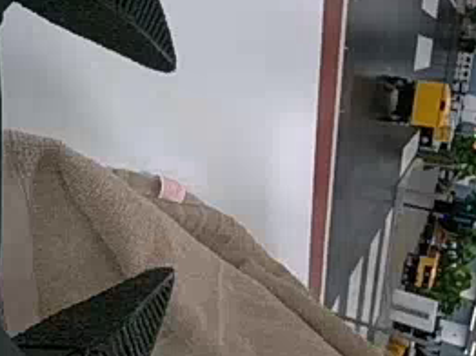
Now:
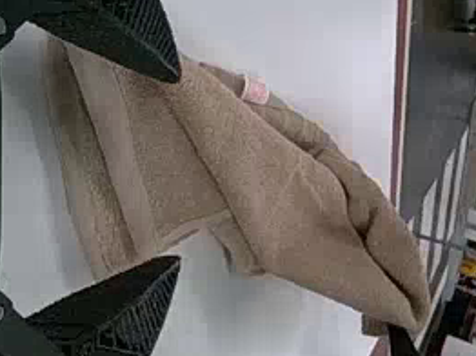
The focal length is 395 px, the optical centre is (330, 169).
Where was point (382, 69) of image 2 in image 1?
[301, 161]
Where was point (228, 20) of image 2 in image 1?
[148, 120]
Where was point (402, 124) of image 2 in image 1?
[329, 204]
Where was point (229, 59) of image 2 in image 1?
[146, 154]
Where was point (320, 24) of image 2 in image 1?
[241, 122]
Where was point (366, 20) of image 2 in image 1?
[286, 118]
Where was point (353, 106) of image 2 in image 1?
[270, 195]
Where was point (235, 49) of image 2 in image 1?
[153, 145]
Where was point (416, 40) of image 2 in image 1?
[344, 126]
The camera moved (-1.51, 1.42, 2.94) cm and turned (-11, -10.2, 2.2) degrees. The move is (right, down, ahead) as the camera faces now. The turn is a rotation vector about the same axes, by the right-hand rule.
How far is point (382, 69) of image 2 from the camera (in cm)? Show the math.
Same point in image 1: (301, 161)
Lens distortion: small
With the camera's turn undone = (301, 161) rotated by (11, 10.2, -2.2) degrees = (370, 83)
Disparity in y = 83 - 69 = 14 px
Pixels from centre = 83 - 169 = -86 px
Depth = (focal length * move down - pixels from centre * move ahead) / disparity = (395 * 1.42 - (-86) * 2.94) / 14 = (560.9 - (-252.84)) / 14 = 813.74 / 14 = 58.1 cm
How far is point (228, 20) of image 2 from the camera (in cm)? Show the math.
Same point in image 1: (148, 120)
Lens distortion: small
With the camera's turn undone = (148, 120) rotated by (11, 10.2, -2.2) degrees = (219, 51)
Disparity in y = 51 - 20 = 31 px
Pixels from centre = 51 - 169 = -118 px
Depth = (focal length * move down - pixels from centre * move ahead) / disparity = (395 * 1.42 - (-118) * 2.94) / 31 = (560.9 - (-346.92)) / 31 = 907.82 / 31 = 29.3 cm
